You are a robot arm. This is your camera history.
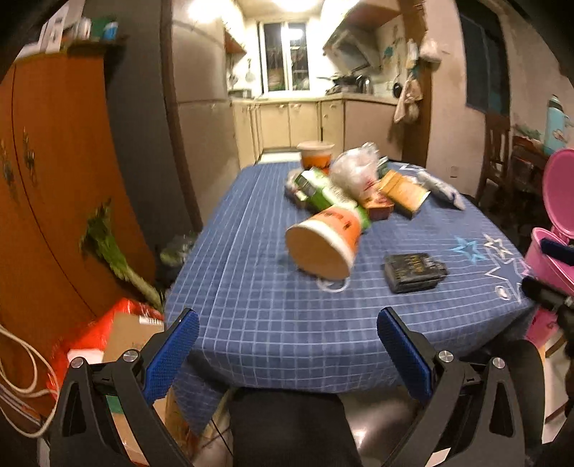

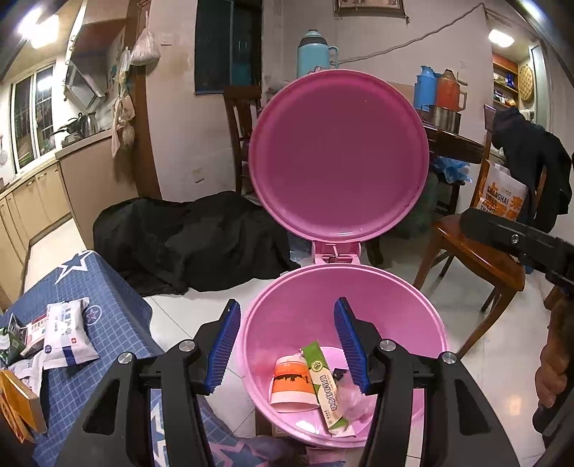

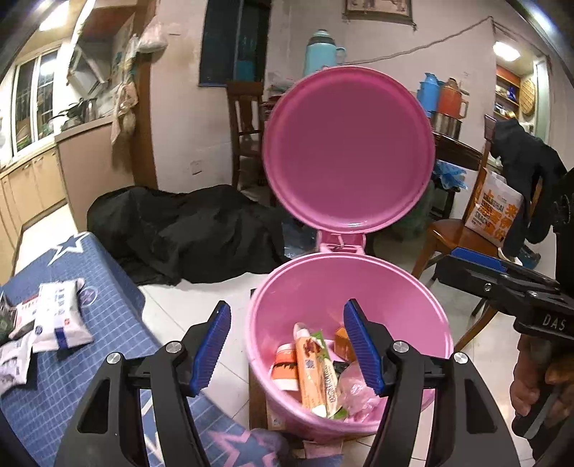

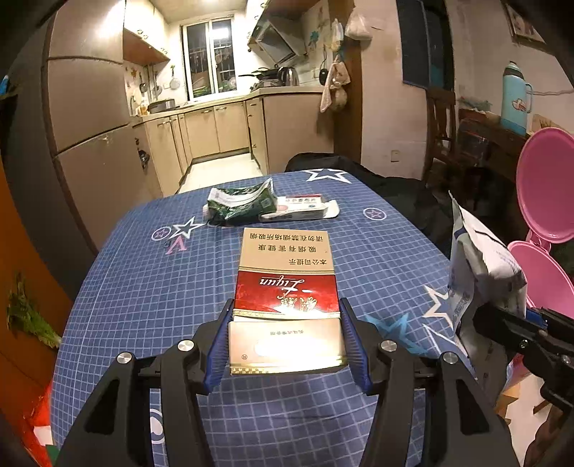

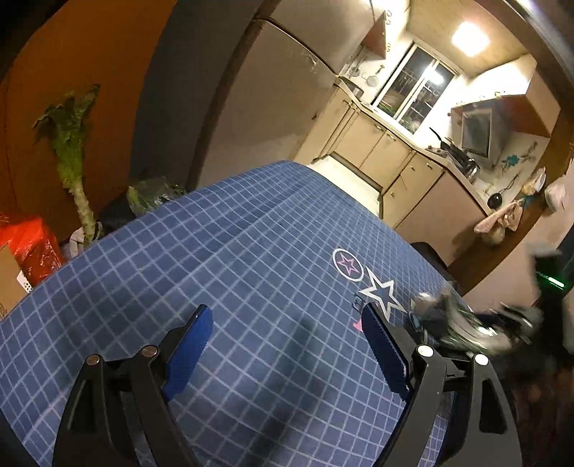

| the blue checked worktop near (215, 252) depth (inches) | 6.1 |
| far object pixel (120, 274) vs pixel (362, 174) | pixel (362, 174) |
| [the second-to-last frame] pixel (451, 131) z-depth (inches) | 48.3 |
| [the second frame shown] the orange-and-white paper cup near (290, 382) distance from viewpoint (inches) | 10.9 |
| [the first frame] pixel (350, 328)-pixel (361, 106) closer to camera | pixel (350, 328) |
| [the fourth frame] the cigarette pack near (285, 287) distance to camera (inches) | 4.5 |
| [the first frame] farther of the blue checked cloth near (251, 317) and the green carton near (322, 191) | green carton |
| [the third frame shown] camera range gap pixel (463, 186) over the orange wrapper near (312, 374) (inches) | 31.9 |
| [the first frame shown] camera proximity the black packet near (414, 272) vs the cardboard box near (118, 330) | black packet |
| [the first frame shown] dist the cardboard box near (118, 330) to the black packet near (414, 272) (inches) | 21.5 |
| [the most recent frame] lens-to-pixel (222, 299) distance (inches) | 5.2 |
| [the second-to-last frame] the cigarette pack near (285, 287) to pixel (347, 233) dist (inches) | 8.9 |
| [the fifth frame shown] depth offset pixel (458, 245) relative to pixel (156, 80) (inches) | 28.0 |
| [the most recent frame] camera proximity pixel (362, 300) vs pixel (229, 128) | pixel (362, 300) |
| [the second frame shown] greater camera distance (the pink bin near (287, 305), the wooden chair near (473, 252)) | wooden chair |
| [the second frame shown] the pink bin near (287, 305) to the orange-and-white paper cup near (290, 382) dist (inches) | 4.9 |
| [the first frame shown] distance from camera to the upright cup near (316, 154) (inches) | 16.4 |
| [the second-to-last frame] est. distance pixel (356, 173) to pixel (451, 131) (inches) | 42.0 |
